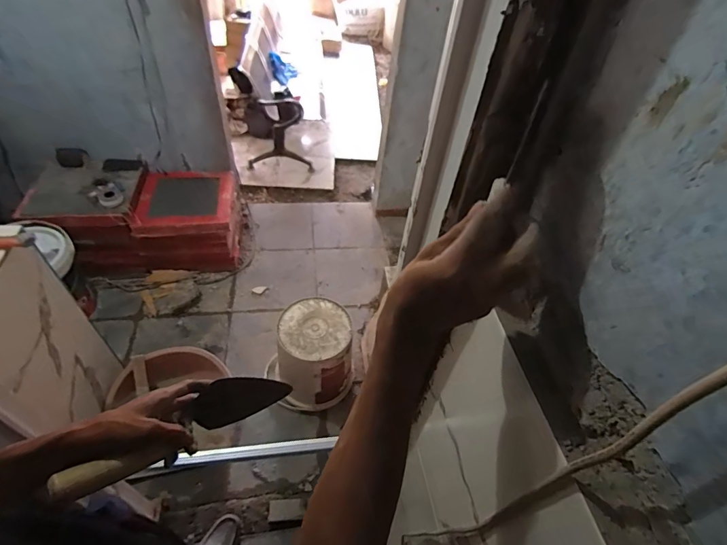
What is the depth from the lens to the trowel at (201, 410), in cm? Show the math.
Edges: (47, 498), (277, 381)
Actual size across the line of sight: about 32.2 cm
Size in the image = sqrt((277 - 47)^2 + (498 - 381)^2) = 258 px
Focal length: about 400 px
Depth = focal length * actual size / size in the image = 400 * 32.2 / 258 = 49.9 cm
